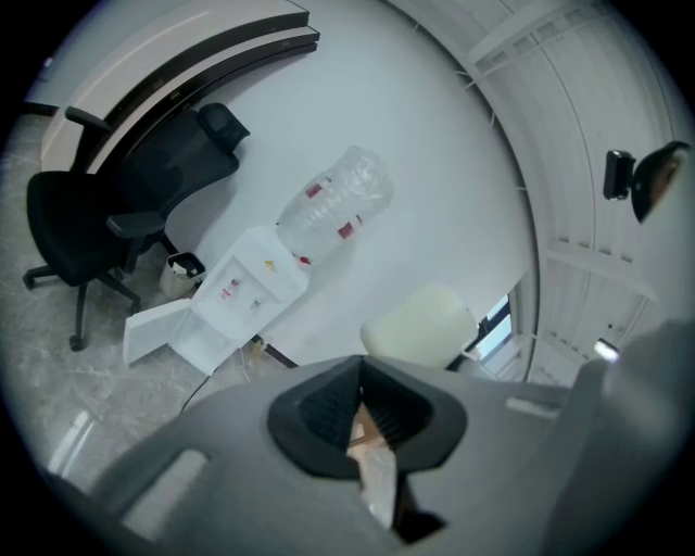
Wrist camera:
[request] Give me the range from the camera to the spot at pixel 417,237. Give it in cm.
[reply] It's roughly 105.1 cm from the lens.
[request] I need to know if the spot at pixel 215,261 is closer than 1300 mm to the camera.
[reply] yes
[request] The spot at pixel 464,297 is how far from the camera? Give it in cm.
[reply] About 130.3 cm from the camera.
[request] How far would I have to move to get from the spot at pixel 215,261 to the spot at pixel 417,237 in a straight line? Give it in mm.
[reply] Estimated: 1350 mm.
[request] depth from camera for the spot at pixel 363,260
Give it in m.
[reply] 1.035 m from the camera.
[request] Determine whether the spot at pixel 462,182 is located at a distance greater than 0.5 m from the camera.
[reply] yes
